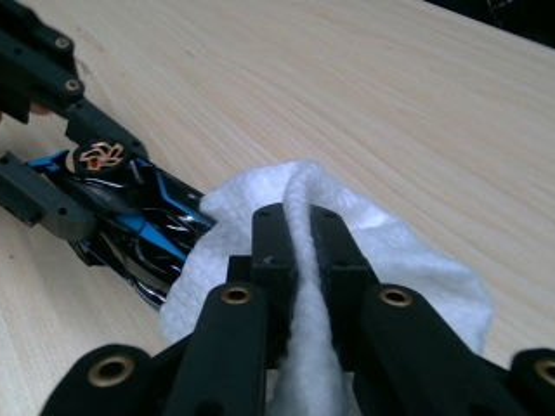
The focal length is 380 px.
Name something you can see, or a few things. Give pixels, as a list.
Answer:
- wipe [411, 260]

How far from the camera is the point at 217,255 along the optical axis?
0.330 ft

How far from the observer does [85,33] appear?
0.342m

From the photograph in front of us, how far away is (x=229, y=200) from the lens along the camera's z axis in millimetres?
109

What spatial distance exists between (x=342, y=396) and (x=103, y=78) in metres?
0.306

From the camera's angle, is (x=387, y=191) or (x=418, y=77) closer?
(x=387, y=191)

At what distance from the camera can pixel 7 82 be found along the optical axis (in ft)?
0.519

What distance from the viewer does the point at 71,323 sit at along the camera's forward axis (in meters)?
0.166

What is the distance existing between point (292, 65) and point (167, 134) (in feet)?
0.417

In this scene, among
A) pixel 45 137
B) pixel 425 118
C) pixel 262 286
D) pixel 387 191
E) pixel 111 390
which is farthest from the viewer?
pixel 425 118

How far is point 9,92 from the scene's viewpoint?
172 millimetres

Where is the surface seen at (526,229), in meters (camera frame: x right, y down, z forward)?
(0.135, 0.012, 0.211)

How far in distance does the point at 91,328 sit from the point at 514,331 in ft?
0.622

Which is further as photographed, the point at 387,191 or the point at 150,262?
the point at 387,191

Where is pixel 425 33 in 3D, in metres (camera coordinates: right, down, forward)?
(0.137, -0.162, 0.357)

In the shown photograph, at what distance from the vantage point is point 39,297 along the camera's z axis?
0.173m

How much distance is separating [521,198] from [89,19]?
398 millimetres

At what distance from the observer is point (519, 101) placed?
290 millimetres
